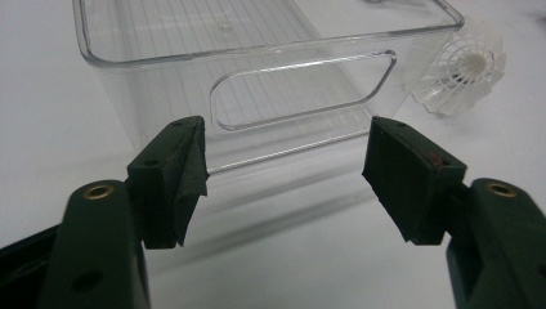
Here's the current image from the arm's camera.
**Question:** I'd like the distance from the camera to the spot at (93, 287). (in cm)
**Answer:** Approx. 4.9 cm

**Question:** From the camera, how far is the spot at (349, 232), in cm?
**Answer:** Approx. 15.0 cm

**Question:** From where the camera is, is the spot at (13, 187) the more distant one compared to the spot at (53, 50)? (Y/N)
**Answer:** N

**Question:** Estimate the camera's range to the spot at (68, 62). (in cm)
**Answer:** Approx. 18.9 cm

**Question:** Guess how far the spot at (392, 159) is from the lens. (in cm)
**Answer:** Approx. 9.5 cm

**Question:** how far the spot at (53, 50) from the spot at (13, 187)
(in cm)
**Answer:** Approx. 10.8 cm

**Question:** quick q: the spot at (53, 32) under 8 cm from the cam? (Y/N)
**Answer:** N

